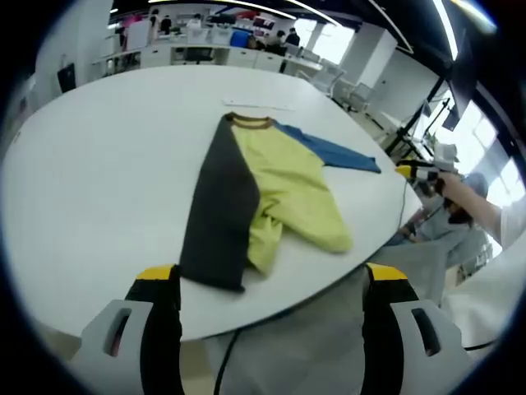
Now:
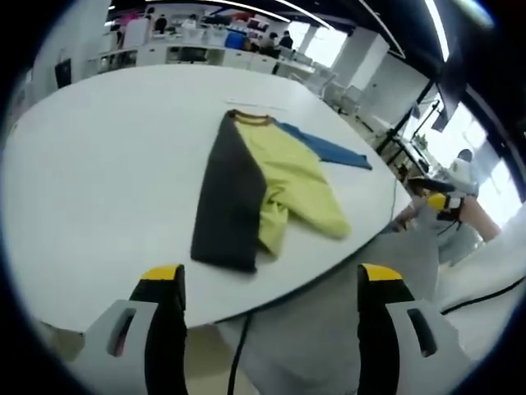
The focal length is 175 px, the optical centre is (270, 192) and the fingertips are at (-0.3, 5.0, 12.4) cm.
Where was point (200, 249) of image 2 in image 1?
[187, 265]
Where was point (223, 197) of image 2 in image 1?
[213, 211]
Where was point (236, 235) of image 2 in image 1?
[223, 253]
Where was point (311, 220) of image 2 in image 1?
[309, 236]
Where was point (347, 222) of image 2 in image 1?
[348, 236]
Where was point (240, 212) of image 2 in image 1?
[230, 228]
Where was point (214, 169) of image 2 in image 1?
[206, 180]
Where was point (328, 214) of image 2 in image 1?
[327, 227]
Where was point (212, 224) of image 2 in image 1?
[200, 240]
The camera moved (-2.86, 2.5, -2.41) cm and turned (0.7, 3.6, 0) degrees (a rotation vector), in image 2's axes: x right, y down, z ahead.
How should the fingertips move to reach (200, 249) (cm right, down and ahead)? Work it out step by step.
In image 1: (187, 265)
Lens distortion: too large to triangulate
Depth by eye ≈ 21.9 cm
Right of the camera ≈ -9.7 cm
Down from the camera ≈ 7.8 cm
Offset = (right, down, depth) - fingertips = (-9.7, 7.8, 21.9) - (-0.3, 5.0, 12.4) = (-9.4, 2.8, 9.5) cm
If I closed now, would that point be between the fingertips? no
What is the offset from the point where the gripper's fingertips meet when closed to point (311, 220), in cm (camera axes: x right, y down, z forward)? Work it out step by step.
In image 1: (309, 236)
Lens distortion: small
With the camera's turn undone = (309, 236) rotated by (-0.7, -3.6, 0) degrees = (298, 238)
Disparity in y = 238 - 220 = 18 px
Pixels from centre = 238 - 192 = 46 px
Depth = (focal length × move down - pixels from centre × move ahead) / disparity = (175 × 2.5 - 46 × (-2.41)) / 18 = (437.5 - (-110.86)) / 18 = 548.36 / 18 = 30.5 cm
Right of the camera ≈ 7.5 cm
Down from the camera ≈ 5.0 cm
Offset = (right, down, depth) - fingertips = (7.5, 5.0, 30.5) - (-0.3, 5.0, 12.4) = (7.8, 0.0, 18.1) cm
If I closed now, would that point be between the fingertips? no
